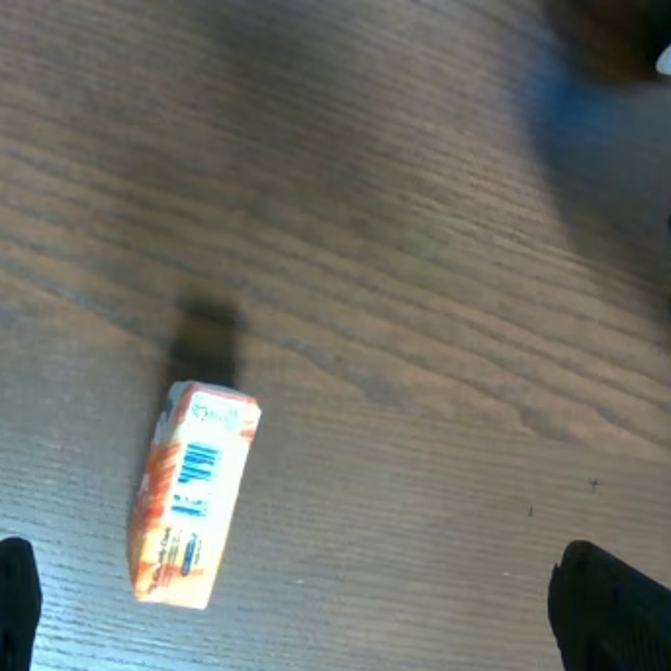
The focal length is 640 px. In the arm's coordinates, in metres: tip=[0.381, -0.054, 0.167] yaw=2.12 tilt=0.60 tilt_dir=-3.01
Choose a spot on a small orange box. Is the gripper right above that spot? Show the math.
Small orange box: at (210, 419)
Going straight down, the gripper lands at: (188, 481)
Offset right in the picture ~ 0.007 m
Offset up in the picture ~ 0.021 m
Picture right, in the arm's axes = (cos(yaw), sin(yaw)) = (cos(2.12), sin(2.12)) = (-0.522, 0.853)
Picture up, in the arm's axes = (-sin(yaw), cos(yaw)) = (-0.853, -0.522)
Move = offset right * picture right + offset up * picture up = 0.007 * (-0.522, 0.853) + 0.021 * (-0.853, -0.522) = (-0.022, -0.005) m
Target = tip + move = (0.381, -0.054) + (-0.022, -0.005) = (0.359, -0.059) m
Length of the move = sqrt((-0.022)**2 + (-0.005)**2) = 0.023 m
Lined up (within 0.02 m)? 0.023 >= 0.02, so no
